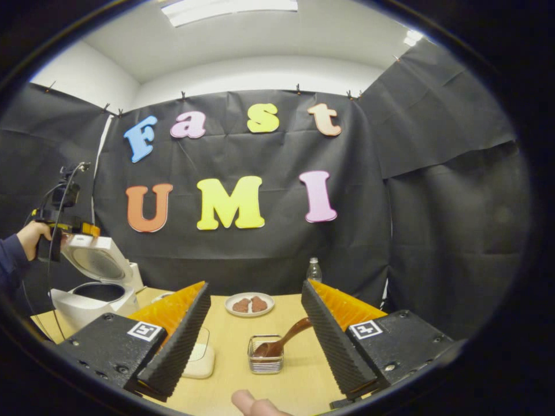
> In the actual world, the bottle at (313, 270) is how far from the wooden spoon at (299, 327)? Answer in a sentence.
The 3D distance between the bottle at (313, 270) and the wooden spoon at (299, 327) comes to 16.6 in.
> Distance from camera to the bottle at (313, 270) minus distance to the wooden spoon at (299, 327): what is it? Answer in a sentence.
With the wooden spoon at (299, 327) set to zero depth, the bottle at (313, 270) sits at 16.1 in.
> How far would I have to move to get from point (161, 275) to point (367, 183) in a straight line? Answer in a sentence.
A straight line from point (161, 275) to point (367, 183) would be 51.3 in long.
